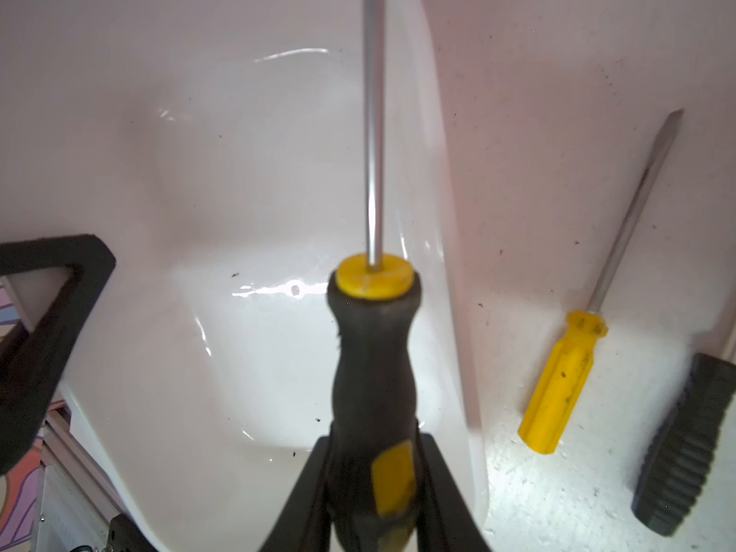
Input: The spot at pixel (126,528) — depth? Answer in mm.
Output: ~339 millimeters
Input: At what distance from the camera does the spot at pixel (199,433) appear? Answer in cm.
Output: ~17.9 centimeters
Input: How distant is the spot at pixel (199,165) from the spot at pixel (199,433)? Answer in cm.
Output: ~13.6 centimeters
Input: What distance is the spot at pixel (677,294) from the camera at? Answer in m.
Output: ~0.133 meters
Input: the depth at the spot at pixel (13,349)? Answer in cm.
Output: ~11.2 centimeters
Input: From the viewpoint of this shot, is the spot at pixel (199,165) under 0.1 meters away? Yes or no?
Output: No
